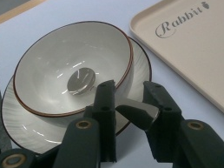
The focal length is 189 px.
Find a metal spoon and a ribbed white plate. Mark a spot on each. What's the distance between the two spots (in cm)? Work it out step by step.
Metal spoon: pixel (81, 80), depth ≈ 21.3 cm
Ribbed white plate: pixel (23, 123), depth ≈ 21.0 cm
Offset in the image plane ≈ 8.1 cm
Depth offset = 21.3 − 21.0 = 0.3 cm
Straight-line distance = √(offset in the image plane² + depth offset²) = √(8.1² + 0.3²) = 8.1 cm
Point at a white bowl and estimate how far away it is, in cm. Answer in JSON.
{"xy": [50, 71], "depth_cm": 21.2}
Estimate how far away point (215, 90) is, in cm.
20.8
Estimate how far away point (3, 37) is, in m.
0.372
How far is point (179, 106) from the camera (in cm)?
20.7
